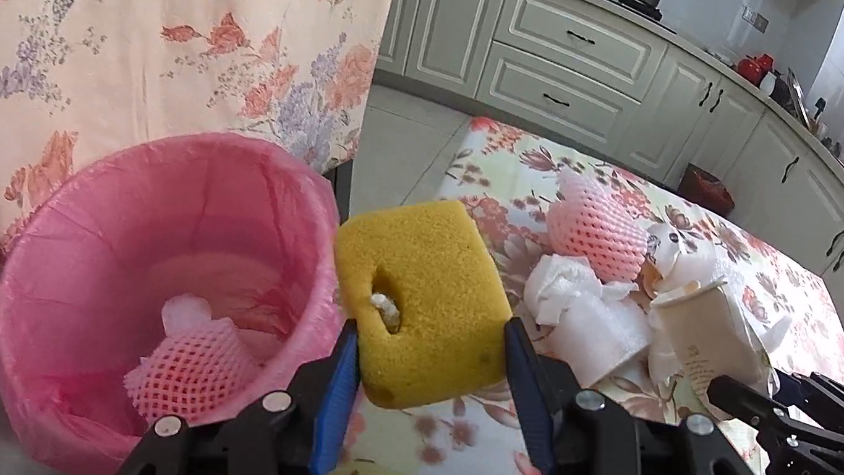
Input: Give the depth of the pink bag at column 221, row 218 relative to the camera. Reply in plain English.
Output: Around 0.293 m.
Input: How wide does the yellow sponge at column 427, row 256 measure? Reply in plain English.
Output: Around 0.048 m across.
Input: Quick one: depth of the yellow sponge at column 427, row 256? Reply in plain English.
Output: It's 0.126 m away.
